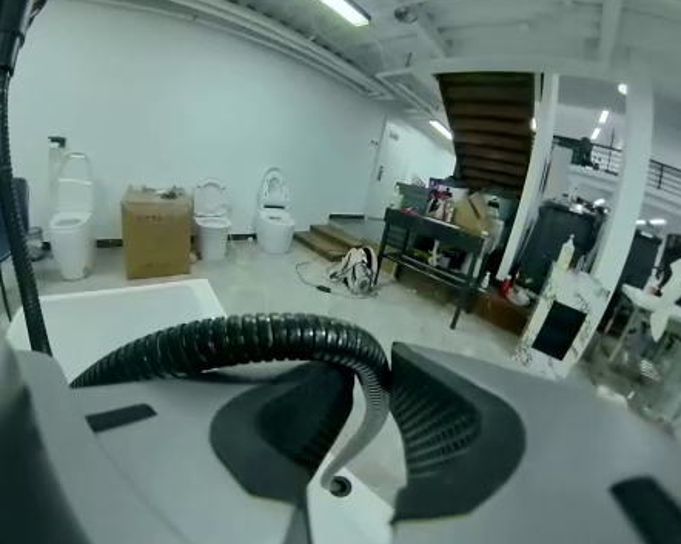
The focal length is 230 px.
- Calculate the distance from the hose at (247, 341) to pixel (245, 162). [m]
- 3.01 m
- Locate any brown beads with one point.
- no brown beads in view
